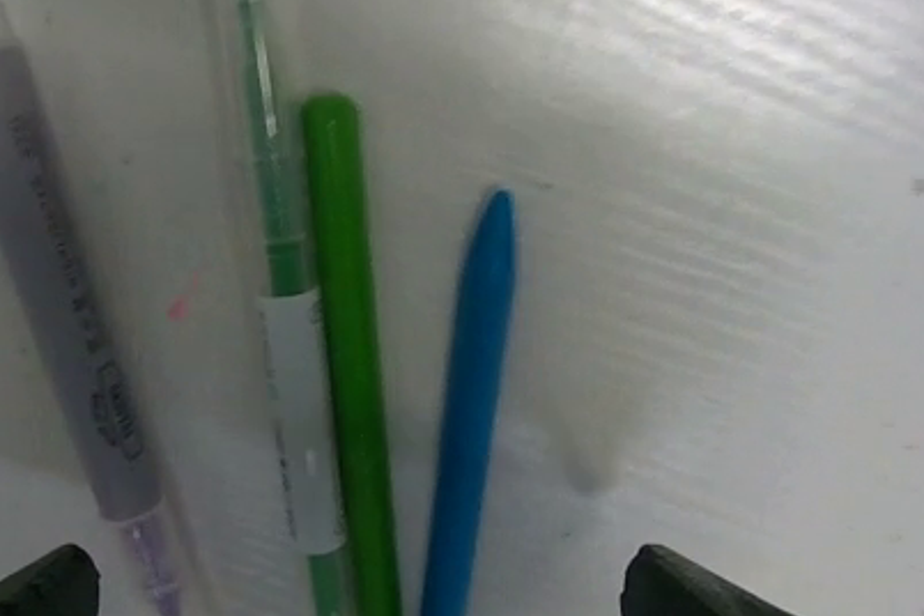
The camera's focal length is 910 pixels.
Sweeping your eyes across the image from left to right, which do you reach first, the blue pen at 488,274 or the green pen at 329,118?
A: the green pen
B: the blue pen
A
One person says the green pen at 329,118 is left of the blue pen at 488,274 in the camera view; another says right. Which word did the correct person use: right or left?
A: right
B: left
B
